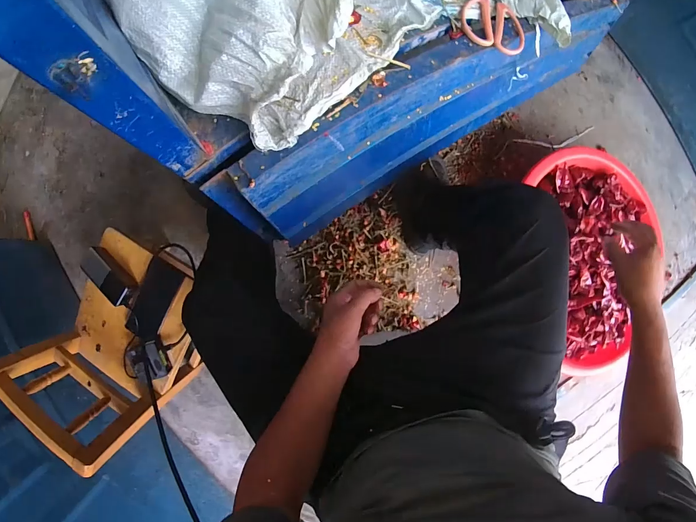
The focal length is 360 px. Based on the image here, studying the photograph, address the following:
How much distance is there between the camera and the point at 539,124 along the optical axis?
102.0cm

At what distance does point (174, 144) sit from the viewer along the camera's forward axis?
11.80 inches

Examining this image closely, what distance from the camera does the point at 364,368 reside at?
518mm

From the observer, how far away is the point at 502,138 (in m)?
0.994

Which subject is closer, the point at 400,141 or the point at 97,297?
the point at 400,141

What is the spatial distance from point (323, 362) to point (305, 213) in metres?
0.241

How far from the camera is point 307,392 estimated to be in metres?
0.430

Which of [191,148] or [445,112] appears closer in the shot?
[191,148]

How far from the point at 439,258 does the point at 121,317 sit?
2.654 feet

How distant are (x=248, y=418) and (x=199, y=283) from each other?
25.4 centimetres

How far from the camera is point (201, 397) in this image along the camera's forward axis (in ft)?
3.136

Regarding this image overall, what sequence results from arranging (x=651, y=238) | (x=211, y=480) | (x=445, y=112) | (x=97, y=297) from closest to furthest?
(x=651, y=238), (x=445, y=112), (x=97, y=297), (x=211, y=480)

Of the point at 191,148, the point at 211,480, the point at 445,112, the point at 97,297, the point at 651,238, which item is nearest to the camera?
the point at 191,148

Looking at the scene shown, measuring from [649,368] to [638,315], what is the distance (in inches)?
2.77

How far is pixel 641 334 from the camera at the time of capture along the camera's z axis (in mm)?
334

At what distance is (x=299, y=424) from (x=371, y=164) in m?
0.403

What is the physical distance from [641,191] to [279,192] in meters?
1.096

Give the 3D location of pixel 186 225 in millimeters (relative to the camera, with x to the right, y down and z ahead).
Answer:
(-491, -114, 1013)

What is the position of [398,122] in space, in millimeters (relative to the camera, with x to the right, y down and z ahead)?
(70, -201, 490)

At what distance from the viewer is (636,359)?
0.339m

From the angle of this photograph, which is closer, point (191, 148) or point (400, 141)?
point (191, 148)

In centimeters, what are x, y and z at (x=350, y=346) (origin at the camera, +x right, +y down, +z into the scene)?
(0.3, 11.1, 46.4)

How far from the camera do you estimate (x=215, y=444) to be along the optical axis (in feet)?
3.090
